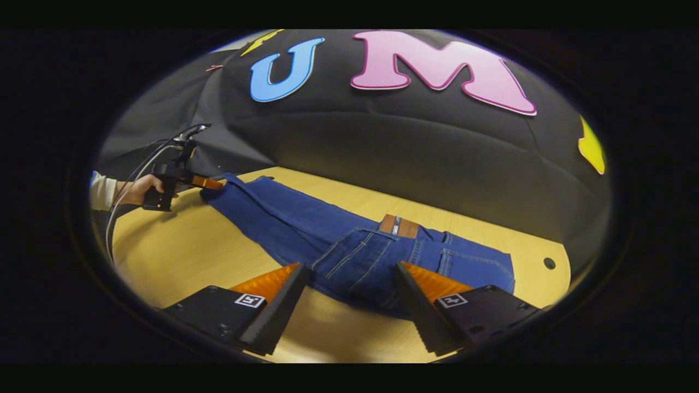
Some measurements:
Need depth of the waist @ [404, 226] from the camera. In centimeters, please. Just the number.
29.6
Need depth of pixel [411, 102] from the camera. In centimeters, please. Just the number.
29.0
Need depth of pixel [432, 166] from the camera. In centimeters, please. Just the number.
35.3
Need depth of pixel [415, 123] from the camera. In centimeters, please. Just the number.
31.5
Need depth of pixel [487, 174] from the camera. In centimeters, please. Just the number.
28.6
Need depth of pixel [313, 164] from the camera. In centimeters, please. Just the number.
54.6
